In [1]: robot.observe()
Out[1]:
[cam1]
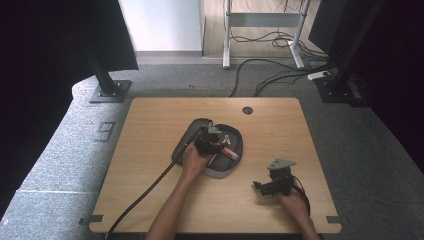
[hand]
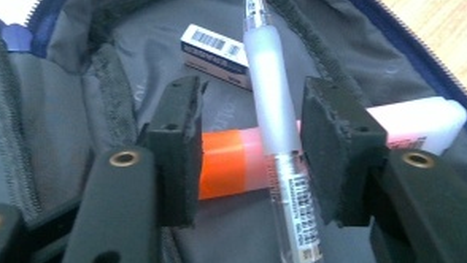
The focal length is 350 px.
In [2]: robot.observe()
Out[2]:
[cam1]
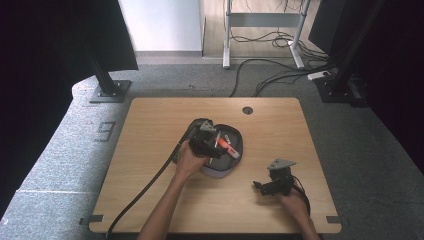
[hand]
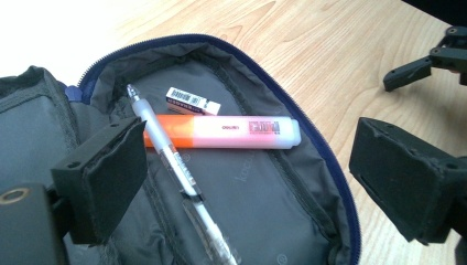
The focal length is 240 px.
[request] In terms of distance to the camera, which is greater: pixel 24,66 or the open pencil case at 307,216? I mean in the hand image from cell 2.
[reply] pixel 24,66
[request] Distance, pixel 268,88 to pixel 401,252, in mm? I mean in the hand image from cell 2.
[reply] 158
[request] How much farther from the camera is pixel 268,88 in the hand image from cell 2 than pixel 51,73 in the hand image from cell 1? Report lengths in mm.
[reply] 68
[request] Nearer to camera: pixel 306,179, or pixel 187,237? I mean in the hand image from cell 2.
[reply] pixel 187,237
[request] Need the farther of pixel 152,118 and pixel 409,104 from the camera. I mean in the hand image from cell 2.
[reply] pixel 409,104
